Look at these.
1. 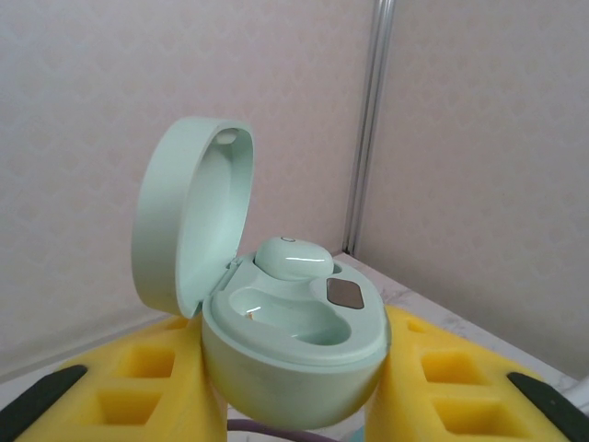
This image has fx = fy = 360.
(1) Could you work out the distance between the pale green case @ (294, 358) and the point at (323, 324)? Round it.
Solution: about 2 centimetres
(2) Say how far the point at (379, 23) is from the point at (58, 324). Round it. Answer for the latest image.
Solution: about 93 centimetres
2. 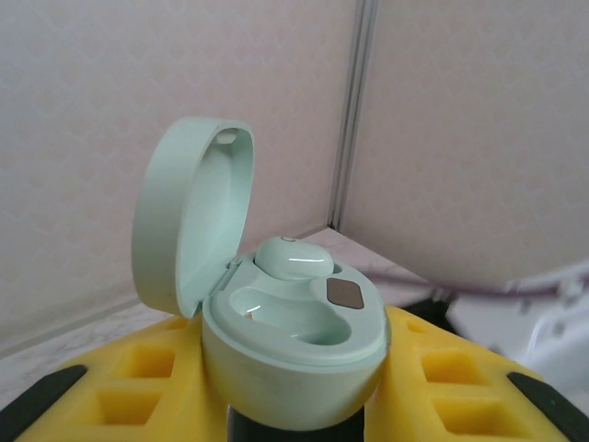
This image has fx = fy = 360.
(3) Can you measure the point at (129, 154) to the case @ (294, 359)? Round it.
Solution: about 61 centimetres
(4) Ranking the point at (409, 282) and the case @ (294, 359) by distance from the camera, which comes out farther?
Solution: the point at (409, 282)
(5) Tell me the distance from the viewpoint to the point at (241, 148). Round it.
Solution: about 10 centimetres
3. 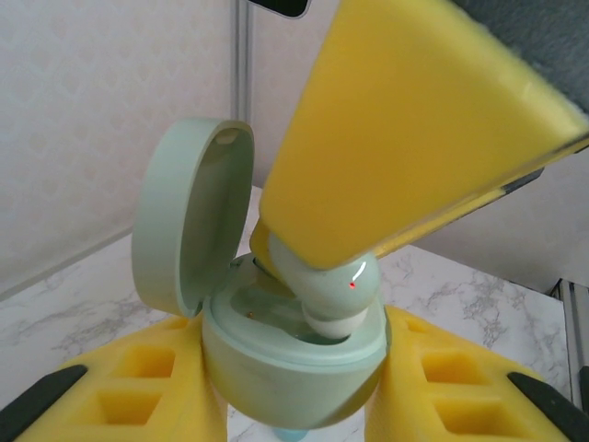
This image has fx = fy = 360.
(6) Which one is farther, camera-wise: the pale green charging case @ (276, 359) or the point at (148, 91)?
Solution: the point at (148, 91)
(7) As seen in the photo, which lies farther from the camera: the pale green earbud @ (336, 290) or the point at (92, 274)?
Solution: the point at (92, 274)
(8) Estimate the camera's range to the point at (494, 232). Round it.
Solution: about 68 centimetres
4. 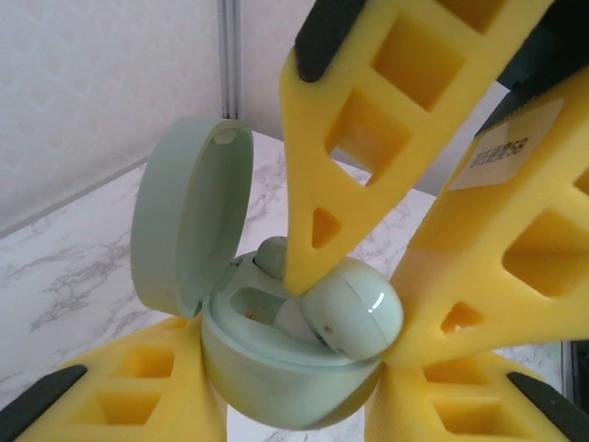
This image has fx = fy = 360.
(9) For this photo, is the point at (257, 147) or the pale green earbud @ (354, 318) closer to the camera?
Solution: the pale green earbud @ (354, 318)
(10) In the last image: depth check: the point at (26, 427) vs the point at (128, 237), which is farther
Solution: the point at (128, 237)
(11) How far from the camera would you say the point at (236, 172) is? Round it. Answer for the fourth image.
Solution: about 10 centimetres
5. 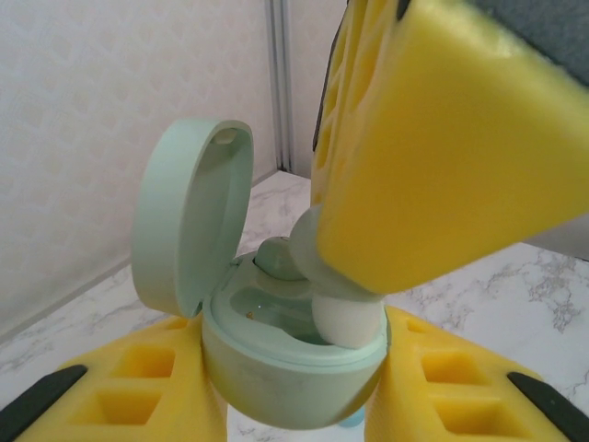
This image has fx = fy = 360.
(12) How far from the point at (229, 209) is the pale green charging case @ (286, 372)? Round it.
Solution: about 6 centimetres
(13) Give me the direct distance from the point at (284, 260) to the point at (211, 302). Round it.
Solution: about 2 centimetres
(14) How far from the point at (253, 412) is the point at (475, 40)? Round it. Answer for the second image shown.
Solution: about 82 centimetres
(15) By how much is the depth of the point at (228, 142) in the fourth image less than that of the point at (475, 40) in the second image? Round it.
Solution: 60 centimetres
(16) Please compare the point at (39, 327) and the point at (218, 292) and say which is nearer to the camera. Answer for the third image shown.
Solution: the point at (218, 292)
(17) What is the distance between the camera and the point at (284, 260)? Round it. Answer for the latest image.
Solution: about 8 centimetres
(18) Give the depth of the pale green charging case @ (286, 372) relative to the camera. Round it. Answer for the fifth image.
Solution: about 7 centimetres
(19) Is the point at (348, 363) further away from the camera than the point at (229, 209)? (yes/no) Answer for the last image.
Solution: no
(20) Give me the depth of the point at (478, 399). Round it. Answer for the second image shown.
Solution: about 5 centimetres
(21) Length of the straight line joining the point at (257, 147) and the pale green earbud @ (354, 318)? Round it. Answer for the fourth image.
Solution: about 72 centimetres
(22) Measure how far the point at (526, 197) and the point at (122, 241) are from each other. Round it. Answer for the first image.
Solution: about 79 centimetres
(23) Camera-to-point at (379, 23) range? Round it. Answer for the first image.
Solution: about 85 centimetres
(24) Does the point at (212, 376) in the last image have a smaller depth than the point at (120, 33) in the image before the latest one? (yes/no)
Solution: yes
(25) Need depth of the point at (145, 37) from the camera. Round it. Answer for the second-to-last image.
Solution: about 61 centimetres
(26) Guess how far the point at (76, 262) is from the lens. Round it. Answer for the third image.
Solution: about 58 centimetres
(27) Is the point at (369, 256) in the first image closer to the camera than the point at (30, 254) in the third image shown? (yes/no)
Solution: no
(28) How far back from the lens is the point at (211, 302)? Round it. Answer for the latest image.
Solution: about 8 centimetres
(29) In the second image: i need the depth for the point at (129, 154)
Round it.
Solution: about 59 centimetres
